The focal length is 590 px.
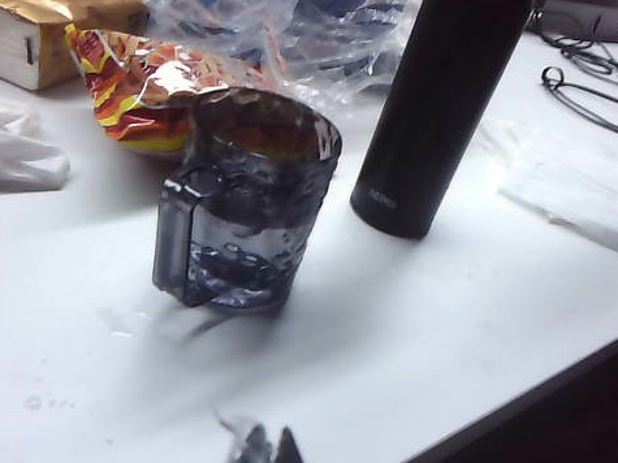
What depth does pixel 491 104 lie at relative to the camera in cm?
71.9

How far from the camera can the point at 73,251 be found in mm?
320

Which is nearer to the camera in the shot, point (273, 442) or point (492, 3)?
point (273, 442)

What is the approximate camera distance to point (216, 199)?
10.44 inches

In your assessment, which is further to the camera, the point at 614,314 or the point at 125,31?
the point at 125,31

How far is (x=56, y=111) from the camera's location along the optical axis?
43.0 centimetres

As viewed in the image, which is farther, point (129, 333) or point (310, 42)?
point (310, 42)

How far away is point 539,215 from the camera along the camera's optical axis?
0.509 metres

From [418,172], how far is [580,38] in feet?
3.652

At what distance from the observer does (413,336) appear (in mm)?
339

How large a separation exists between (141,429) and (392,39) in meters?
0.423

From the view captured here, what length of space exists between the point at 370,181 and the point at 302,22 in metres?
0.233

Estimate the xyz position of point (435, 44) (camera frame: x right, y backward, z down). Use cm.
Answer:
(7.6, -35.2, -11.3)

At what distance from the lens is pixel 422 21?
0.356m

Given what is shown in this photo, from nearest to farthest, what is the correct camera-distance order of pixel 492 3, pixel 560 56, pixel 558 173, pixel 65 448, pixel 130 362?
pixel 65 448
pixel 130 362
pixel 492 3
pixel 558 173
pixel 560 56

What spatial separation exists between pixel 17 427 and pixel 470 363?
0.226 m

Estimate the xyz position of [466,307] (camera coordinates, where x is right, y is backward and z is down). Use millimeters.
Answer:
(100, -373, 48)

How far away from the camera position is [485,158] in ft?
1.899

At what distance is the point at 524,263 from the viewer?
437 mm

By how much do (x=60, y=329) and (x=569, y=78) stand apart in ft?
2.952

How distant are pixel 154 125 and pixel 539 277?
0.286 metres

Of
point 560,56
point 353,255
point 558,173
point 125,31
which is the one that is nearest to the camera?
point 353,255

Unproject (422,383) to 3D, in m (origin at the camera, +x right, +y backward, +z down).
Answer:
(0.059, -0.311, 0.079)
